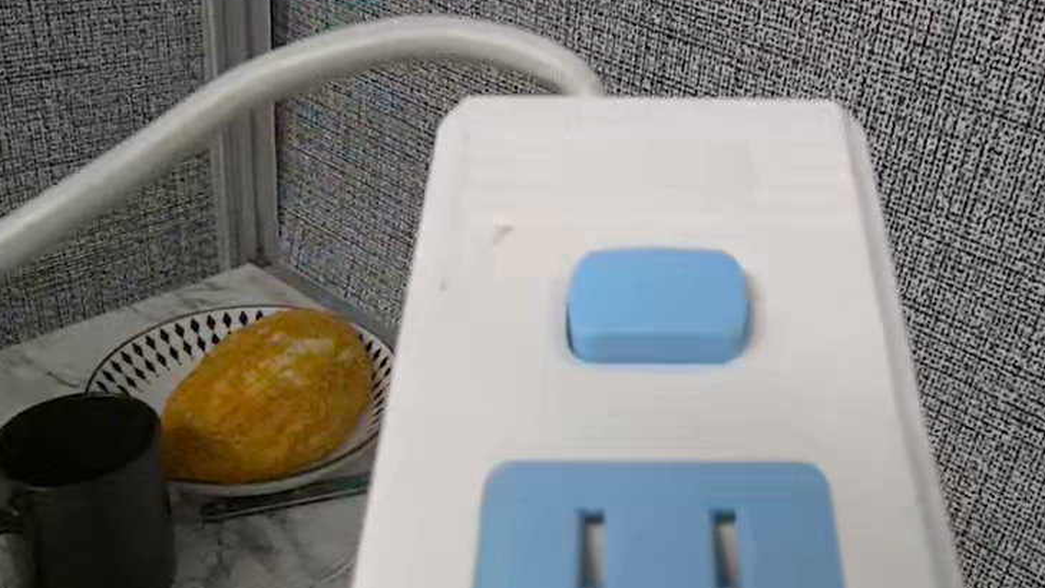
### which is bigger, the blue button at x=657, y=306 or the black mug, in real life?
The black mug.

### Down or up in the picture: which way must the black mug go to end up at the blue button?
Up.

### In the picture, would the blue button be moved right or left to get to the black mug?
Left.

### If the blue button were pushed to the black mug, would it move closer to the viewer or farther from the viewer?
Farther.

